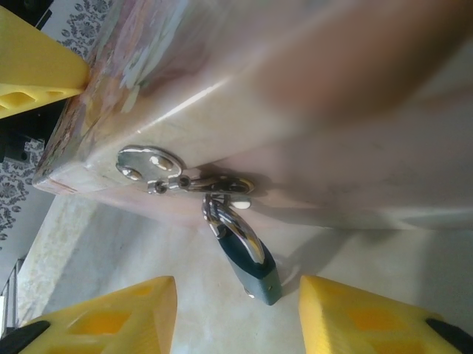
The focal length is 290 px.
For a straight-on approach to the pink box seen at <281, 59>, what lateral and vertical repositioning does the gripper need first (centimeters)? Just 0.5 cm to the right and 7.0 cm up.
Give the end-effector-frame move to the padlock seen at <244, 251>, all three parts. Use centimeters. To get to the padlock seen at <244, 251>: 0.2 cm to the right, 1.2 cm up and 0.5 cm forward.
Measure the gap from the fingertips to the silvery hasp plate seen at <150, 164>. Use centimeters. Looks like 5.1 cm.
